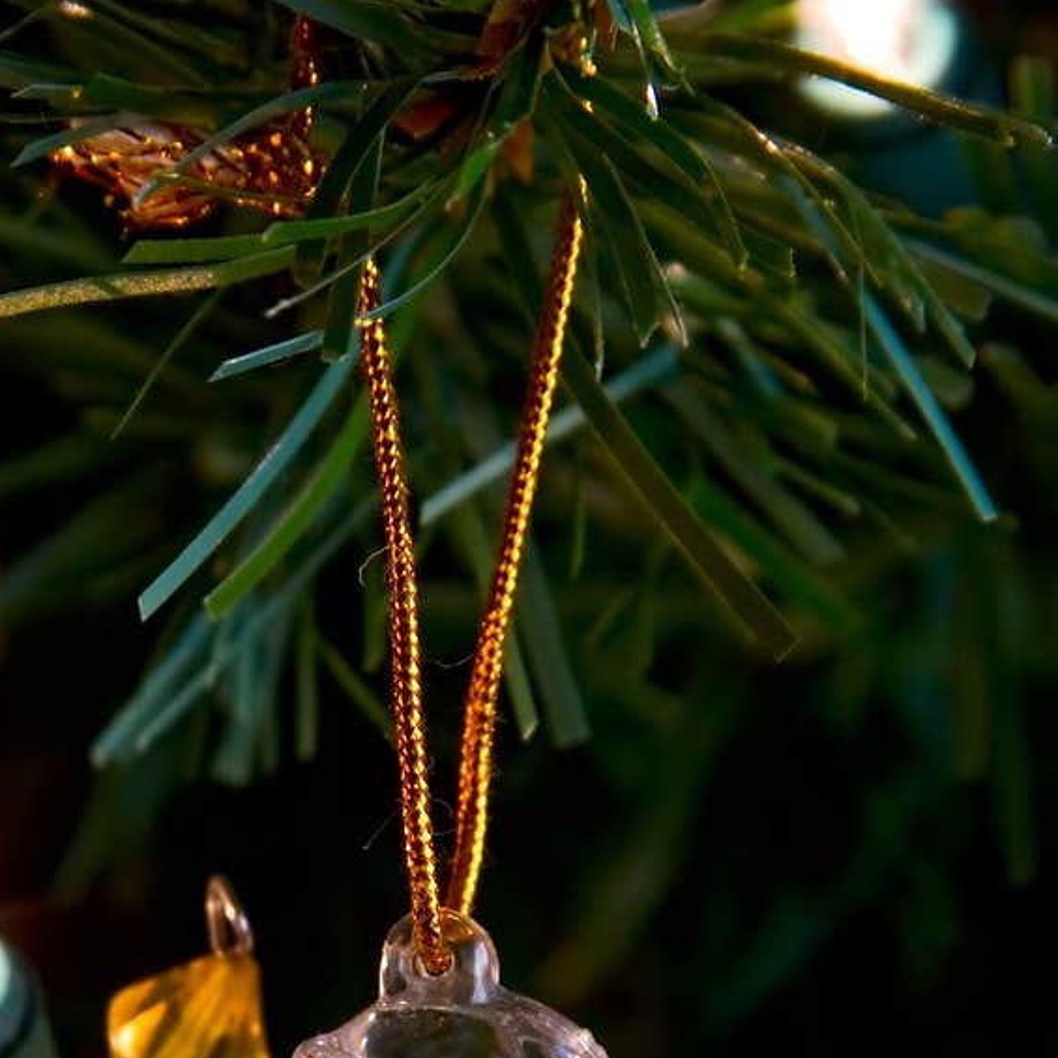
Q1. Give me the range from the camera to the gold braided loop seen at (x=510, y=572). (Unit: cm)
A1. Approximately 17.6 centimeters.

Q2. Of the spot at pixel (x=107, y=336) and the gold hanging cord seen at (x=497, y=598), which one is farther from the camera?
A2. The spot at pixel (x=107, y=336).

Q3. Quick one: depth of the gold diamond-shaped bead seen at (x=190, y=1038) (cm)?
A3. Approximately 18.6 centimeters.

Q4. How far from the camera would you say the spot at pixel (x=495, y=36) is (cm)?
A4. Approximately 16.8 centimeters.

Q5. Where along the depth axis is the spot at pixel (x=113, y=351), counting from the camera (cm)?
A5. Approximately 20.9 centimeters.

